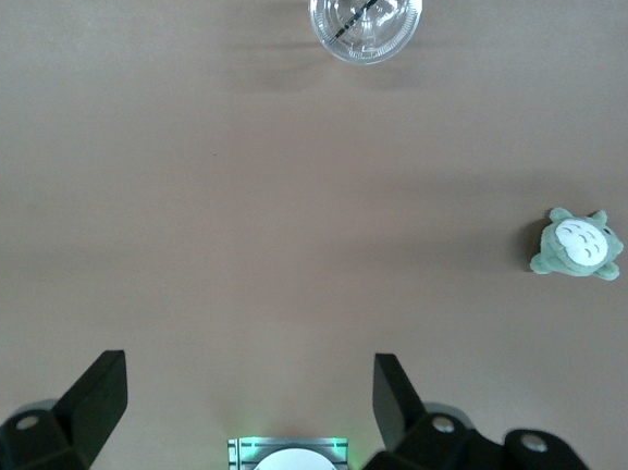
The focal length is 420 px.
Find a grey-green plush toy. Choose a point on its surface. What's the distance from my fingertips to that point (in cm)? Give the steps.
Where the fingertips would meet: at (254, 363), depth ≈ 16.4 cm
Grey-green plush toy: at (578, 244), depth ≈ 52.3 cm
Ahead = object depth - fingertip depth = 52.3 - 16.4 = 35.9 cm
Right of the fingertips ≈ 38.2 cm
Down from the fingertips ≈ -1.8 cm
Straight-line distance = sqrt(ahead^2 + right^2 + down^2) = sqrt(35.9^2 + 38.2^2 + (-1.8)^2) = 52.5 cm
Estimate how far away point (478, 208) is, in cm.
56.0
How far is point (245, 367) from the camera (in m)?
0.625
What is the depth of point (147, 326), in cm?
60.9
